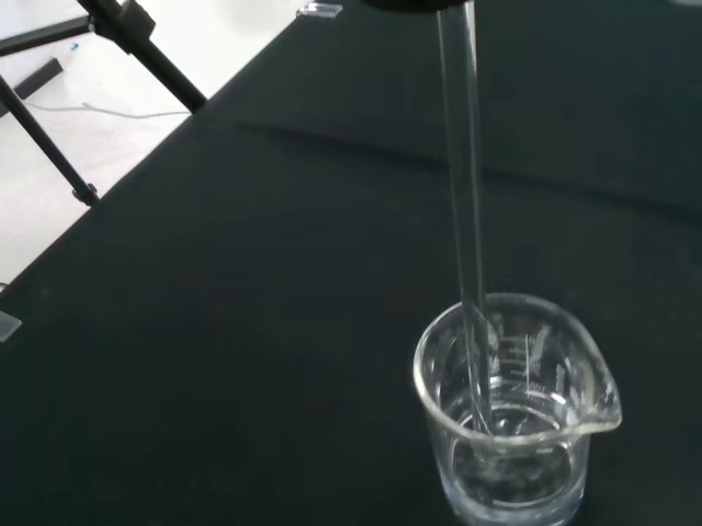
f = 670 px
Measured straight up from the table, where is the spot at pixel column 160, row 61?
33mm
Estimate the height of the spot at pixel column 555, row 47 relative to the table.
0mm
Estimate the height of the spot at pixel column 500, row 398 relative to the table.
35mm
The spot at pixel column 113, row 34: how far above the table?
69mm
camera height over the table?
313mm
